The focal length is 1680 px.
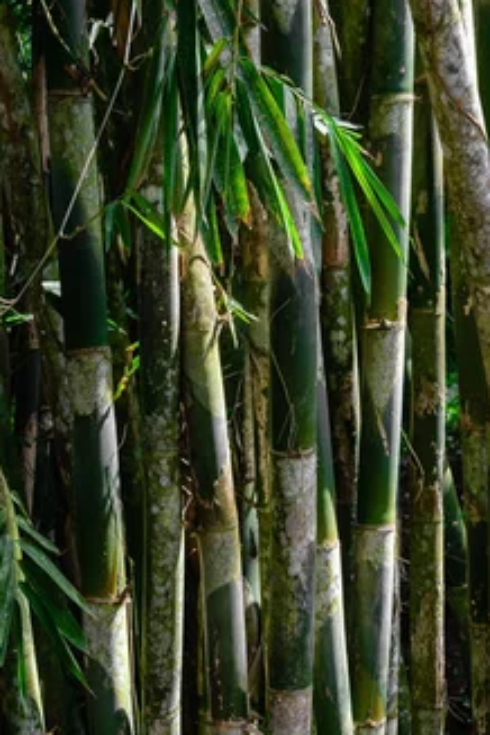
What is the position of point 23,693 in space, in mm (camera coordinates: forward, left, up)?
(1598, 211, -310)

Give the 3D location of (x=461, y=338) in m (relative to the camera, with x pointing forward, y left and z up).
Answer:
(1.76, -0.23, 0.03)

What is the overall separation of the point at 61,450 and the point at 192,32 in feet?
1.68

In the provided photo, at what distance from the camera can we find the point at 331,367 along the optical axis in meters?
1.71

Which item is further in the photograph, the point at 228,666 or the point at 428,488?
the point at 428,488

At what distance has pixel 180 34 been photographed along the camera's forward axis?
4.40ft

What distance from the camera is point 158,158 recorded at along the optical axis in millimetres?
1520

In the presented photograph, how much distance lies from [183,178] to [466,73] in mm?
254

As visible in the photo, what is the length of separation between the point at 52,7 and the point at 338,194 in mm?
326

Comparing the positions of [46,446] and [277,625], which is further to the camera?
[46,446]

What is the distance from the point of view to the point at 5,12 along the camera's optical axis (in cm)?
154

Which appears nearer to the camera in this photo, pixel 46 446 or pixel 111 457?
pixel 111 457

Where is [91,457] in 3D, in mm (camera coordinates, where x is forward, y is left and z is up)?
(1519, 138, -81)

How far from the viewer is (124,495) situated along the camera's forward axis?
5.91ft

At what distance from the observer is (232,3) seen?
1333 mm

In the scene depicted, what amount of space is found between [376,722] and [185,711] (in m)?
0.27

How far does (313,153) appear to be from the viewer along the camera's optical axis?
1501 mm

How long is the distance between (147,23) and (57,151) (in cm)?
14

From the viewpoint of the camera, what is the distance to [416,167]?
1.76m

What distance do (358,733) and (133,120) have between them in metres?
0.65

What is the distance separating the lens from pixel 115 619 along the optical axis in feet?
5.04
